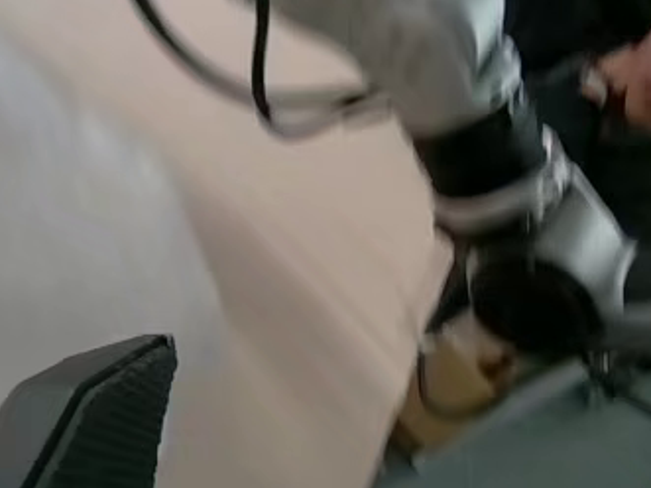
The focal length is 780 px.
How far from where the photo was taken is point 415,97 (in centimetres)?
31.3

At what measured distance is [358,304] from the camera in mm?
431

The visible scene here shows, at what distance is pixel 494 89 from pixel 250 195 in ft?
0.497

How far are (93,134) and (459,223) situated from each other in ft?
0.533

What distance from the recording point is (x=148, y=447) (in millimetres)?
91

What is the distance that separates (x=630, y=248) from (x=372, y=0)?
7.25 inches

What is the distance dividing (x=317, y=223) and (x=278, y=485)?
18.7 cm

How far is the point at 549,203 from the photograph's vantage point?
0.351 m

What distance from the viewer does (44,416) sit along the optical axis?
70 millimetres

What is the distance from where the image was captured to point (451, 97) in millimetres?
310

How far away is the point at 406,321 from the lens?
0.459 metres

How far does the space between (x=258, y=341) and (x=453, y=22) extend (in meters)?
0.156

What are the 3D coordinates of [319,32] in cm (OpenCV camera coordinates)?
(-0.2, -8.1, 30.8)

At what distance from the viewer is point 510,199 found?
0.341 metres

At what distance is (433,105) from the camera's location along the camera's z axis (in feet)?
1.030

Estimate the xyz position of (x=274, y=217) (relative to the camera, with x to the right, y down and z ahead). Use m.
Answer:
(-0.027, -0.014, 0.421)

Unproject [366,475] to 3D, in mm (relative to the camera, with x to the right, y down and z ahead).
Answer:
(19, 105, 345)
